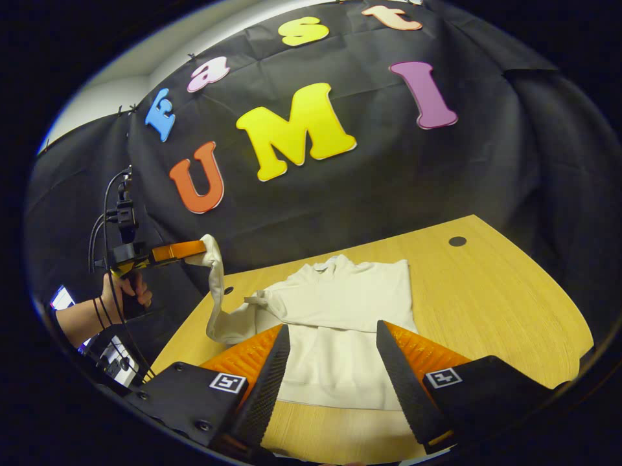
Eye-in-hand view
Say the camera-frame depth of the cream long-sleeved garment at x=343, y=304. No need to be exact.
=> Roughly 45 cm from the viewpoint.
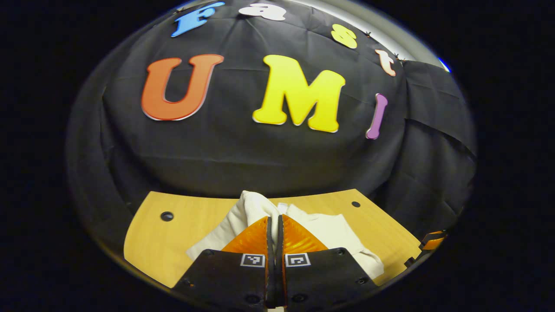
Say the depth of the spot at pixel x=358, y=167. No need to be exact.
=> Roughly 73 cm from the viewpoint.
